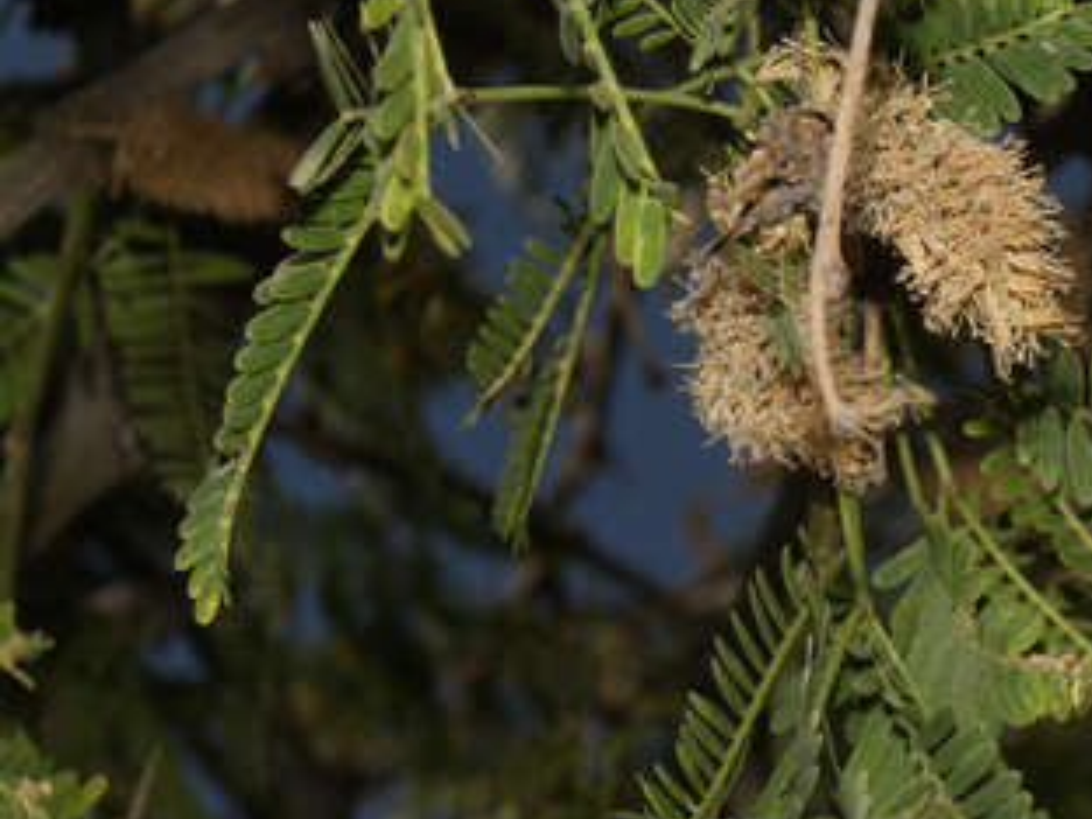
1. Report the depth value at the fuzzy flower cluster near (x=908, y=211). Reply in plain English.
I'd say 0.395 m.
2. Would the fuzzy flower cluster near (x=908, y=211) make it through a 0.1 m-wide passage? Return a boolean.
True
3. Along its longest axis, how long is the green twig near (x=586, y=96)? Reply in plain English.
Somewhere around 0.038 m.
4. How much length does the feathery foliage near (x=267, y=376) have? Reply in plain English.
I make the feathery foliage near (x=267, y=376) about 0.064 m.
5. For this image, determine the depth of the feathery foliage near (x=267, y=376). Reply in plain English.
0.396 m from the camera.
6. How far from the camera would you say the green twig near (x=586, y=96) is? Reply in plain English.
Its depth is about 0.403 m.
